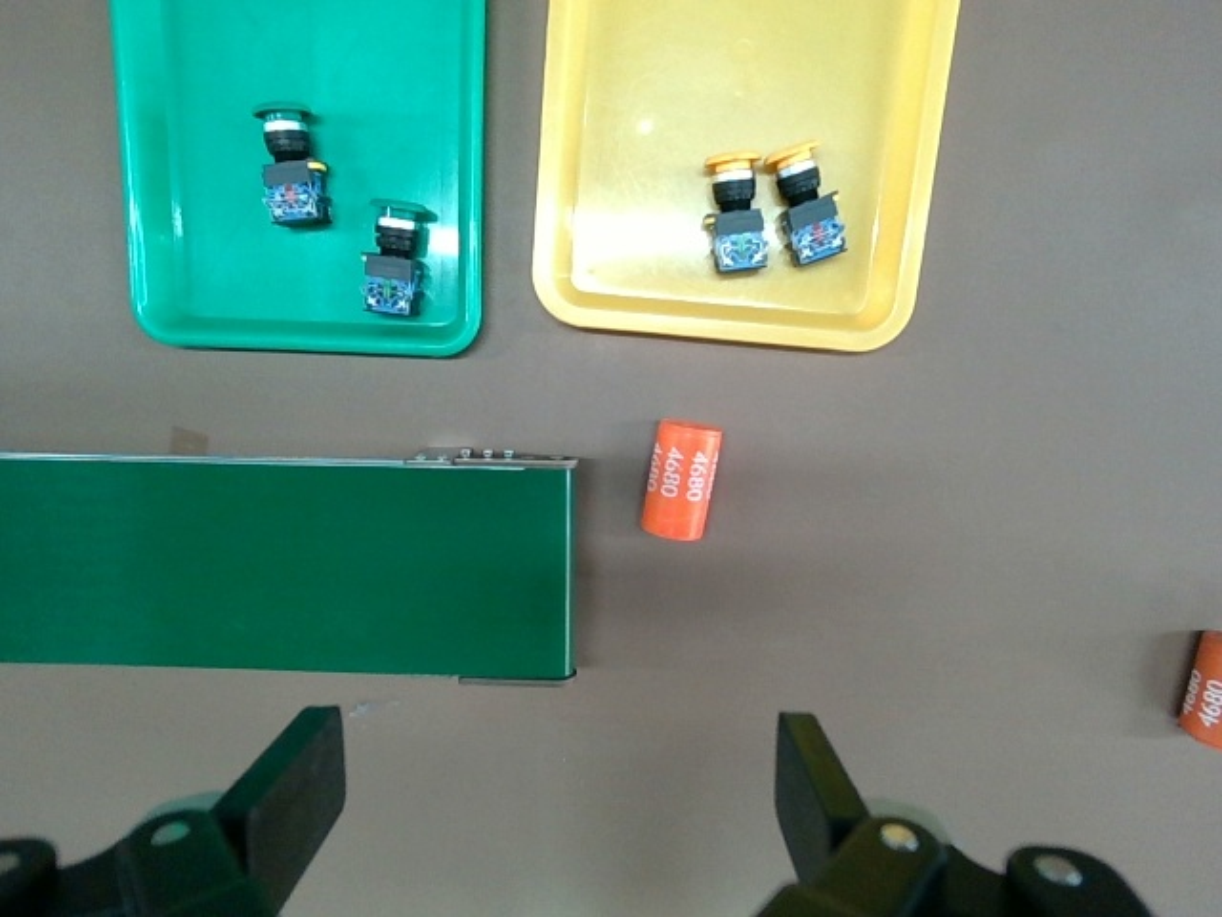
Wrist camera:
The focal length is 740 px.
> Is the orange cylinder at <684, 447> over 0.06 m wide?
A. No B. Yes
A
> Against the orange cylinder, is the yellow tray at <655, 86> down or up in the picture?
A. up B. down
A
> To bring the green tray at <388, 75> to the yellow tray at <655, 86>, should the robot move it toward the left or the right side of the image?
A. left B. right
B
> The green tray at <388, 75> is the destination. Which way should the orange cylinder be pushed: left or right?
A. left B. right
A
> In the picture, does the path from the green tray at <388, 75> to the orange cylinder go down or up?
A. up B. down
B
